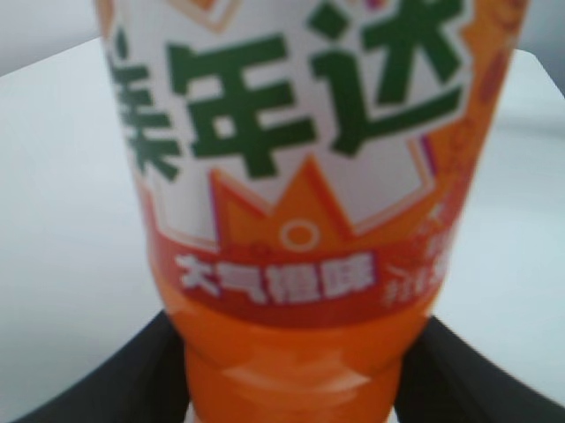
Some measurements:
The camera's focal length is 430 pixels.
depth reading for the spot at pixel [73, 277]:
18.9 centimetres
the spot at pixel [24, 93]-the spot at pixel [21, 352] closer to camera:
The spot at pixel [21, 352]
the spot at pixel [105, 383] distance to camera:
7.7 centimetres
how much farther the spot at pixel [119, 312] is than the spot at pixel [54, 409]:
10.4 centimetres
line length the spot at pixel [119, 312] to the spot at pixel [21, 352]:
3.5 centimetres
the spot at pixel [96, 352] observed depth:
15.8 centimetres
